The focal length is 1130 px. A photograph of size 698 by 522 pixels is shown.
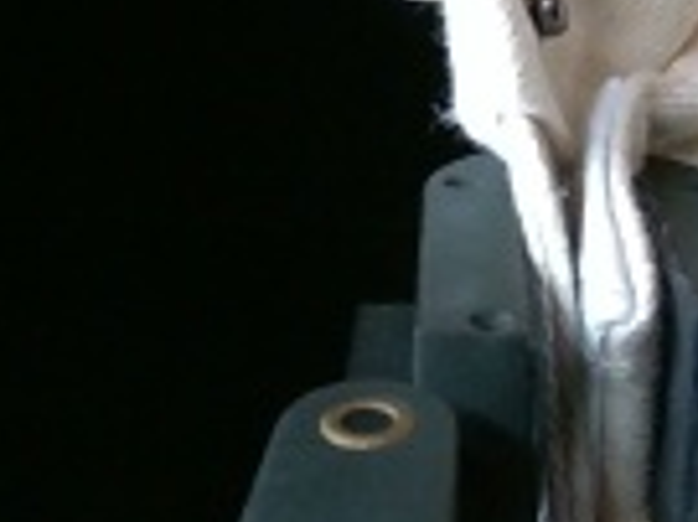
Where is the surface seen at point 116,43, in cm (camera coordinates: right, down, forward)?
(-22.7, -21.7, 113.4)

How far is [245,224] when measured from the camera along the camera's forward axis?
48.31 inches

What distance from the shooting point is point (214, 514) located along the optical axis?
1.294 m

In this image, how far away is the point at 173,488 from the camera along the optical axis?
1269mm

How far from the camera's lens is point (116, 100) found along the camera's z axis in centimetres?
114.7

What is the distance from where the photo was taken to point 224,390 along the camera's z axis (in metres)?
1.264

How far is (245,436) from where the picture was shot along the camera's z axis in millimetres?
1286

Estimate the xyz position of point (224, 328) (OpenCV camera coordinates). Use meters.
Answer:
(-0.129, 0.071, 1.246)

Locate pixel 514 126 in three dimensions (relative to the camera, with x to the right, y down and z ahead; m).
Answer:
(0.014, -0.011, 0.094)

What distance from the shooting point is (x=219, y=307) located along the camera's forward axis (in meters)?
1.239

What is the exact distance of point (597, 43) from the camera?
11.5 cm

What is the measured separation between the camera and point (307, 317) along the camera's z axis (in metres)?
1.280
